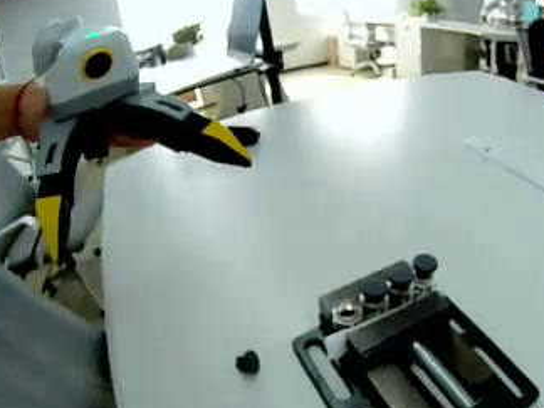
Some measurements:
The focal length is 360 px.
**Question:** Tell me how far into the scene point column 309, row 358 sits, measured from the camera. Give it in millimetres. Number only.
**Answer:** 251

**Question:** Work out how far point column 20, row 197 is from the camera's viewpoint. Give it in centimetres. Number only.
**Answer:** 143.8

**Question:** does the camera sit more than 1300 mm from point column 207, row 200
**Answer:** no

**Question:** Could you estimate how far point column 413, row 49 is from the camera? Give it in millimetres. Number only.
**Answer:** 3626

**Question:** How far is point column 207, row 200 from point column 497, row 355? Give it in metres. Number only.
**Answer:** 0.409

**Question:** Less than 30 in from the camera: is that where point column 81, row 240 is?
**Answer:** no

